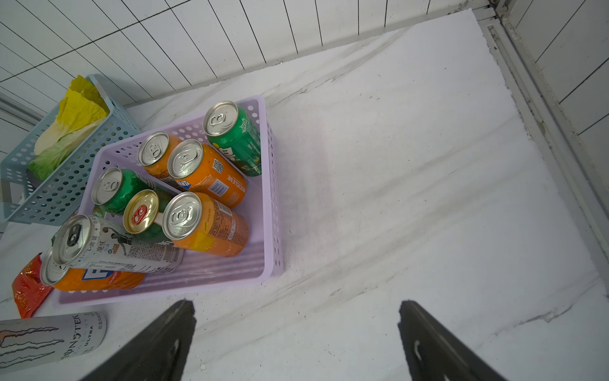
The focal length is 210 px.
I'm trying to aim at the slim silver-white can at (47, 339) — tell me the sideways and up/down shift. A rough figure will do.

left by 33 cm; down by 21 cm

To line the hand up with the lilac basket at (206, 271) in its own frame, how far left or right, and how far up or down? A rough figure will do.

left by 15 cm; down by 17 cm

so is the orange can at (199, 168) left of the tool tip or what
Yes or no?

yes

